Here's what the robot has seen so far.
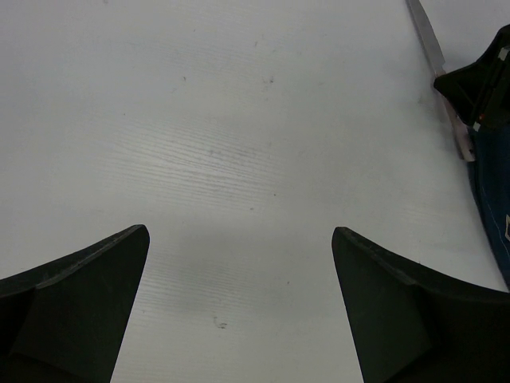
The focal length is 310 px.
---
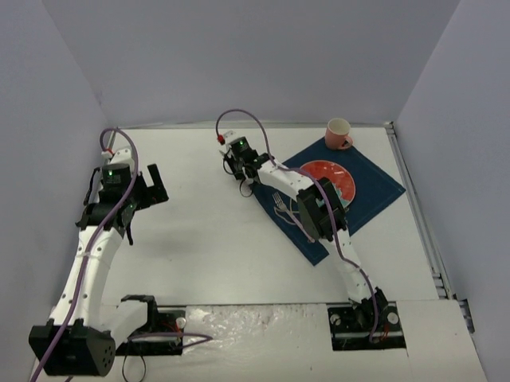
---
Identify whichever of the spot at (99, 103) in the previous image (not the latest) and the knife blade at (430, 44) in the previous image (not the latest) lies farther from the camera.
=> The knife blade at (430, 44) in the previous image (not the latest).
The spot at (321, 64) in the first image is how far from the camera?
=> 35.8 centimeters.
